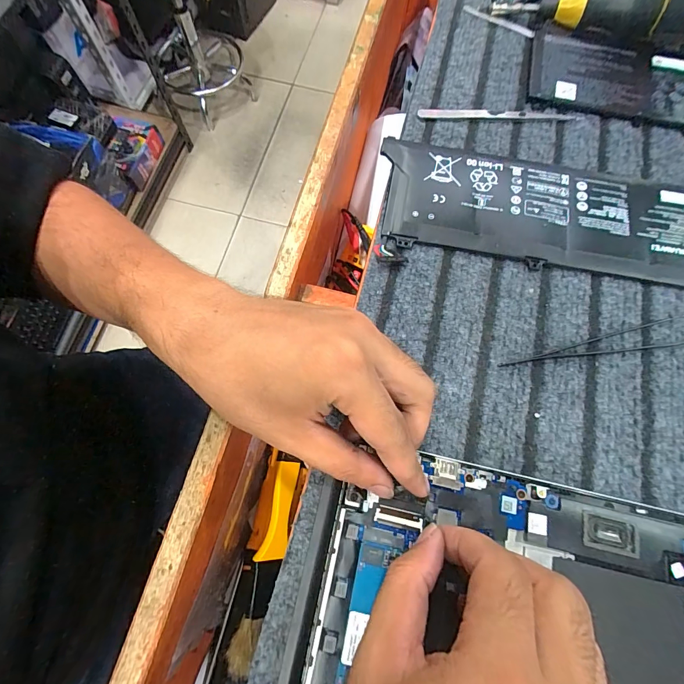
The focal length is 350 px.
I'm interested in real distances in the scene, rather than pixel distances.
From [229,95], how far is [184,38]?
8.00 inches

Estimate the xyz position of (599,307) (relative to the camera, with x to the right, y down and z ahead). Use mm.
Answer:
(182, -24, 247)

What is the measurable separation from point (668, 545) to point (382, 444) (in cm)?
17.6

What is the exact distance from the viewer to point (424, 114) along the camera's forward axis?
294 millimetres

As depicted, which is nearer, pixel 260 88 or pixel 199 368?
pixel 199 368

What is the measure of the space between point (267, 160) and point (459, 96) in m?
1.110

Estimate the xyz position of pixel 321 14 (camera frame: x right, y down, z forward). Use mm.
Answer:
(-92, -1453, 1552)

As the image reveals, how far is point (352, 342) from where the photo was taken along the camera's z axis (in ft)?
0.473

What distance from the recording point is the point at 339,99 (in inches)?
11.91

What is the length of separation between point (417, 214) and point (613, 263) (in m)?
0.146

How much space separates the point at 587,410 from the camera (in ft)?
0.738

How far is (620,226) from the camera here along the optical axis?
260 mm

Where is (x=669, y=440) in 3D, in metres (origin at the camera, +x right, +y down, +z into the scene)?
(0.206, 0.062, 0.220)

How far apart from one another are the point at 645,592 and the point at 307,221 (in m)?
0.303

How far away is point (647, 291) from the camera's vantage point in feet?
0.822

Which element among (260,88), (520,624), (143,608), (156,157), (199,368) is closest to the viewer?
(520,624)

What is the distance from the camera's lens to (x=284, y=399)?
0.149 metres

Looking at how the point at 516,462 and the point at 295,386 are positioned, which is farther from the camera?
the point at 516,462

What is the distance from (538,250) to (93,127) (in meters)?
1.296

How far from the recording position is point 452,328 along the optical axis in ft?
0.785

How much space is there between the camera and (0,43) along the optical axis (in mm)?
945

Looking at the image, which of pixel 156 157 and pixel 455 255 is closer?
pixel 455 255

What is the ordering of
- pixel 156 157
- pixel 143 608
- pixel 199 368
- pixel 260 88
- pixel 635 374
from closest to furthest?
pixel 199 368 → pixel 143 608 → pixel 635 374 → pixel 156 157 → pixel 260 88
